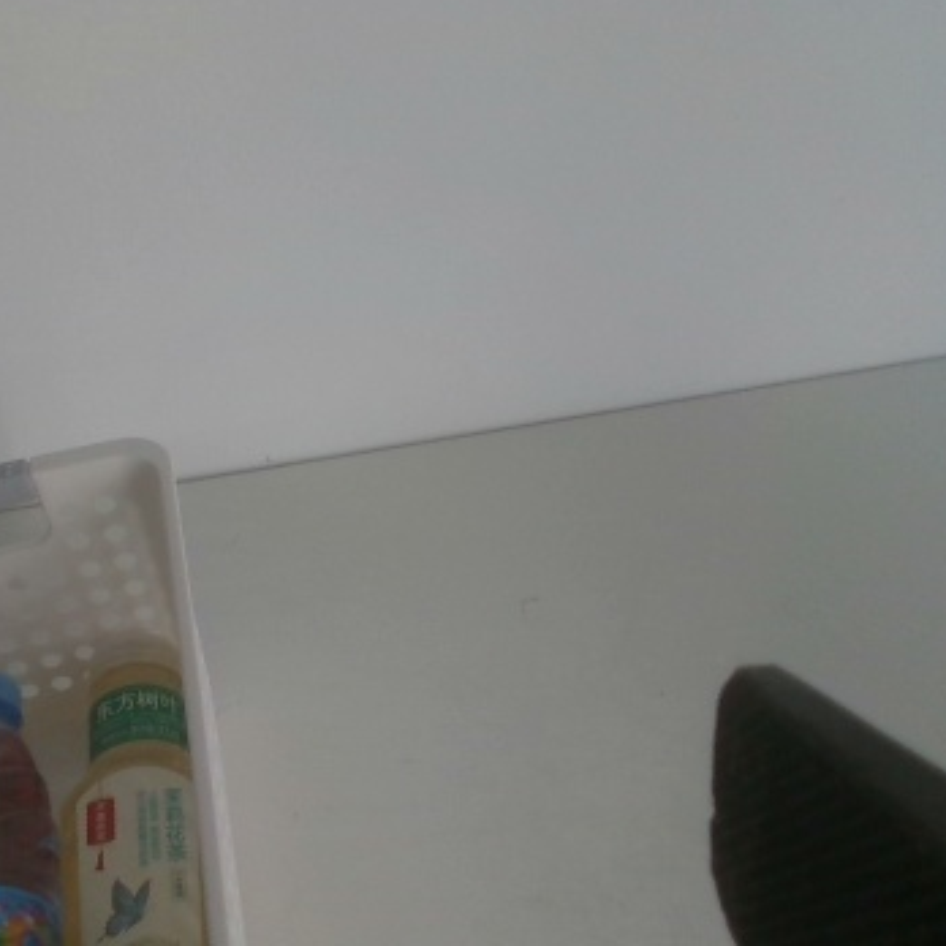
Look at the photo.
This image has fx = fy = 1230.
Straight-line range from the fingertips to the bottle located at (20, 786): 40.1 cm.
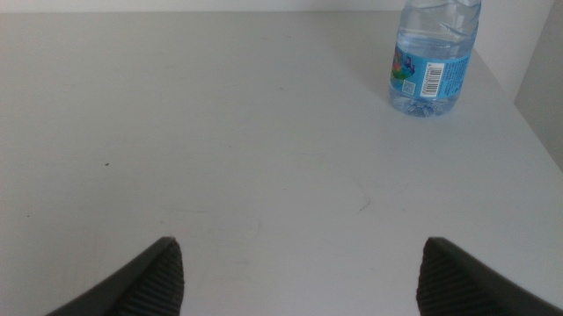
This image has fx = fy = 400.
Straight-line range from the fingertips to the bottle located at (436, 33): 27.1 cm.
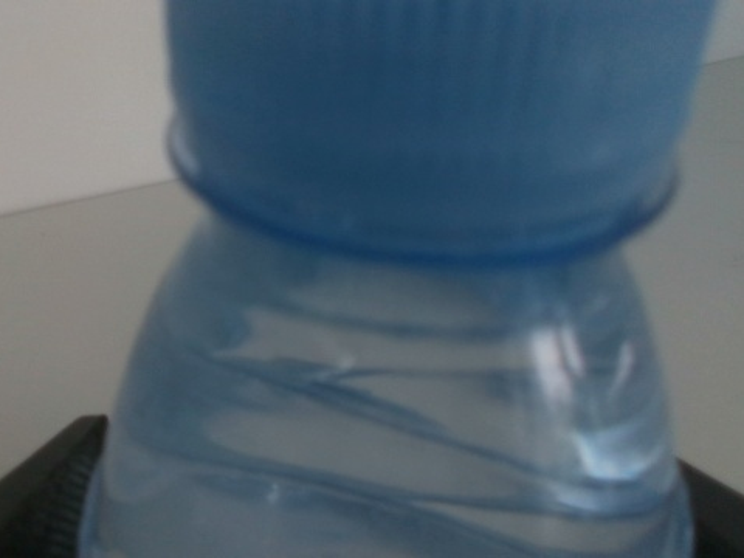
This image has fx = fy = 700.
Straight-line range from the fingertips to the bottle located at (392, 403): 13.2 cm.
